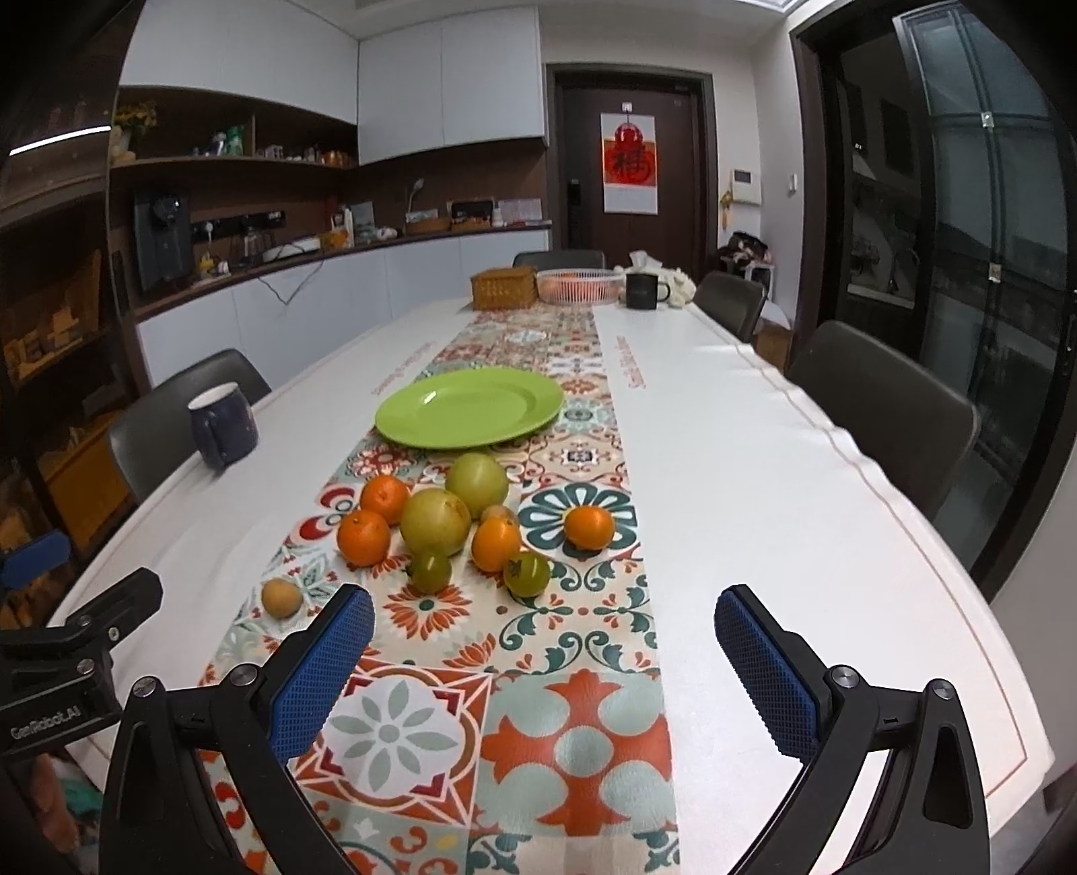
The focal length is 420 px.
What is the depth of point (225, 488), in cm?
37.0
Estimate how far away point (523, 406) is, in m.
0.483
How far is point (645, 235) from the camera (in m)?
2.223
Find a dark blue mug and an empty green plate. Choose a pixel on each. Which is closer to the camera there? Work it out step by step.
Dark blue mug: at (223, 425), depth: about 38.8 cm
Empty green plate: at (470, 408), depth: about 48.9 cm
Comparison: 38.8 < 48.9
Closer: dark blue mug
